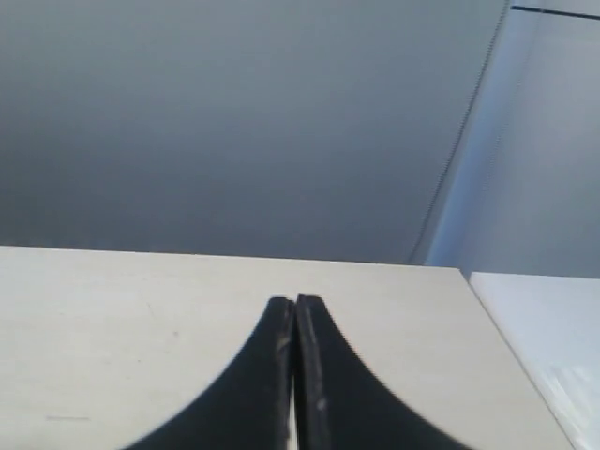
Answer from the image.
(1) From the camera, how far is the surface at (101, 95) (millimetres)? Number only.
Solution: 858
(2) From the camera, how far is the surface at (538, 231) (millimetres)? Number only.
Solution: 1003
(3) From the camera, how far is the surface at (105, 331) (millimetres)? Number only.
Solution: 575
(4) From the camera, how far is the surface at (164, 200) (millimetres)? Number only.
Solution: 963
(5) From the camera, how far is the surface at (385, 127) (millimetres)? Number only.
Solution: 945
(6) From the camera, how far is the surface at (243, 243) (millimetres)? Number only.
Solution: 1035
(7) How much distance separates the camera from the surface at (362, 74) (millimetres)? Number only.
Solution: 891
